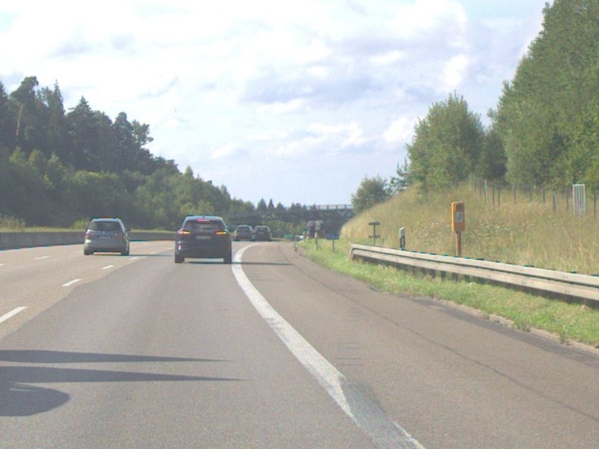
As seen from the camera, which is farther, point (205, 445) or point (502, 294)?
point (502, 294)

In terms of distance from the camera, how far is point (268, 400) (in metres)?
19.0

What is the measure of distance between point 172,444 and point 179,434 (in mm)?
836

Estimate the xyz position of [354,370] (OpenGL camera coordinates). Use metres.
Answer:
(0.56, -1.45, -22.94)

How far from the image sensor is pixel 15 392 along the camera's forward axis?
19.4m

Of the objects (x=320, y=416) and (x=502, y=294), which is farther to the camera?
(x=502, y=294)

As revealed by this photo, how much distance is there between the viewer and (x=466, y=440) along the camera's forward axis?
51.7ft

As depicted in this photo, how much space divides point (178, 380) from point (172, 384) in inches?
22.5

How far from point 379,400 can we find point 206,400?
57.2 inches

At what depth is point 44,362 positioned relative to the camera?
23528mm

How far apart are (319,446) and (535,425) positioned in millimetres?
2399

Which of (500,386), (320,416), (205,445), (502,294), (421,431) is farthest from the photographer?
(502,294)

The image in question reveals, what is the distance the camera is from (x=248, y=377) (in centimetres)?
2176

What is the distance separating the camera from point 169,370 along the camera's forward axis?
2268cm

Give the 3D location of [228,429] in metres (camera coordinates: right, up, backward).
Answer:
(-0.51, -1.46, -16.38)

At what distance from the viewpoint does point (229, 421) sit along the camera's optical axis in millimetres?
17051

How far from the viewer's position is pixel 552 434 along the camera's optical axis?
16.4 m

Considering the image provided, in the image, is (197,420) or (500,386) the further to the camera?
(500,386)

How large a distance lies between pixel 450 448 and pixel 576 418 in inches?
102

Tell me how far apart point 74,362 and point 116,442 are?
8449mm

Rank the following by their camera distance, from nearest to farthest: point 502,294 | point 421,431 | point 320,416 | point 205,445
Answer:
point 205,445
point 421,431
point 320,416
point 502,294

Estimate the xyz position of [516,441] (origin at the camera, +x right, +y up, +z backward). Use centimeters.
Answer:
(148, -148, -1579)

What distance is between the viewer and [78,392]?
1959 centimetres
